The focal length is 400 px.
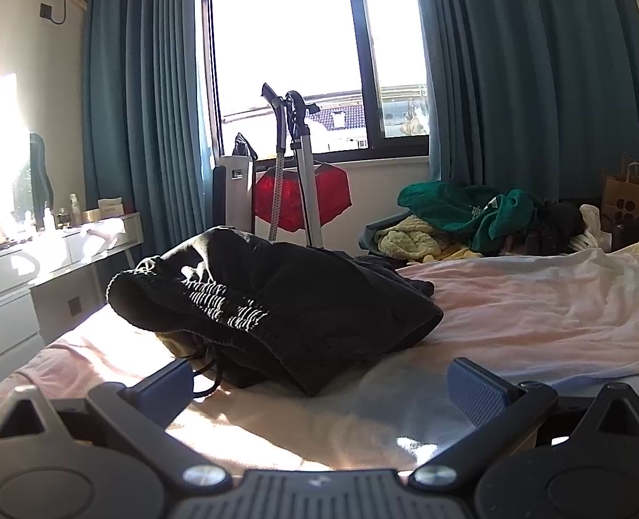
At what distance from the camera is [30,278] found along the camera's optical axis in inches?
46.15

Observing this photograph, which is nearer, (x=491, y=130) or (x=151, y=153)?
(x=491, y=130)

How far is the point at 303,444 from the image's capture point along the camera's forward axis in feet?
1.07

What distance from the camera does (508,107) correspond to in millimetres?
1588

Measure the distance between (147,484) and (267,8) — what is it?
7.799 ft

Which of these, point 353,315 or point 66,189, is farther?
point 66,189

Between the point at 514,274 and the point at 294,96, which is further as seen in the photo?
the point at 294,96

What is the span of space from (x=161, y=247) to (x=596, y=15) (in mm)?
2631

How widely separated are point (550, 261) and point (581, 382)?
15.26 inches

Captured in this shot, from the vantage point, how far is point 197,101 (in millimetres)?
1809

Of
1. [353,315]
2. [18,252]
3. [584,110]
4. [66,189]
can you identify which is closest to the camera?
[353,315]

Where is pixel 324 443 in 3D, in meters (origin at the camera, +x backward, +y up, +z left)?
(-0.326, -0.163, -0.004)

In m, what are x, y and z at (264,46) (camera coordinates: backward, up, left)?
(-1.971, 1.186, 0.304)

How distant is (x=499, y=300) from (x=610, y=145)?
1621mm

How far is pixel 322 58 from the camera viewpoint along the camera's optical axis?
6.302ft

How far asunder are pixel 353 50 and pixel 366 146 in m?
0.53

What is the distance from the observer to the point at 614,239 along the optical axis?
1043mm

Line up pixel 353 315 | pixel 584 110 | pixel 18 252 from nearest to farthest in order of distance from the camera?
1. pixel 353 315
2. pixel 18 252
3. pixel 584 110

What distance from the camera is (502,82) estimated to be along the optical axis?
5.132ft

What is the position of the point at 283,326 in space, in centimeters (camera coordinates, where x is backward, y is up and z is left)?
(-41.7, -7.1, 3.9)

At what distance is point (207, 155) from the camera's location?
6.249ft

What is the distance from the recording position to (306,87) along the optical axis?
6.499 ft

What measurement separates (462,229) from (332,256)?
45.27 inches
